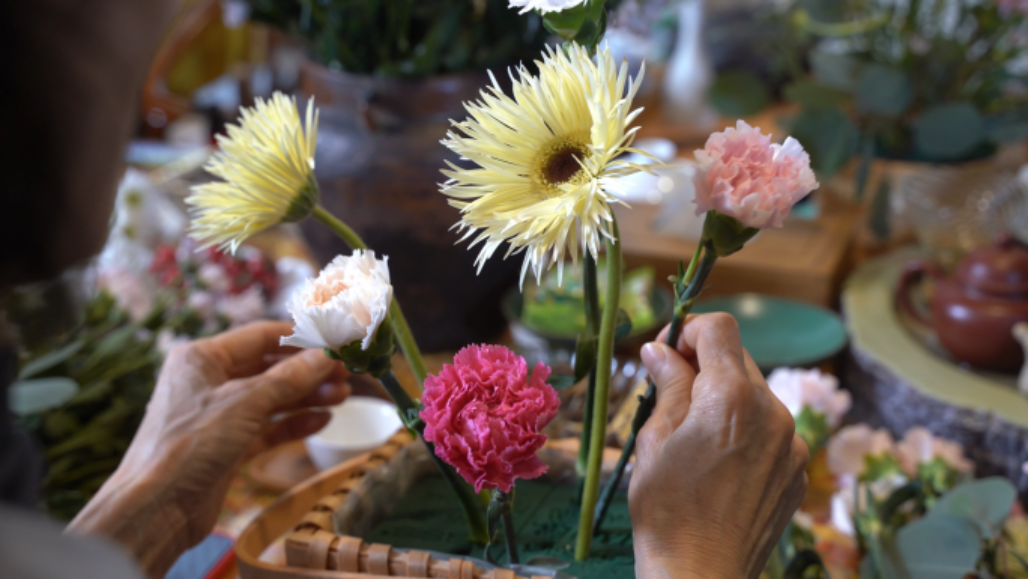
the green flower stem at 601,391–the white carnation at 341,303 distance (cm):
14.4
farther item, the white ceramic cup at 353,430 vs the large yellow gerbera daisy at 544,158:
white ceramic cup
camera depth of the point at 644,254 (cm):
120.7
the green ceramic dish at 782,328 depth (cm):
109.1
the point at 759,167 range from camera (cm):
47.4
which farther the point at 432,92 or the green flower stem at 601,391:
point at 432,92
sensor-to-white carnation at 341,303 distance (cm):
48.5
the point at 962,50 distance from lens (cm):
118.7
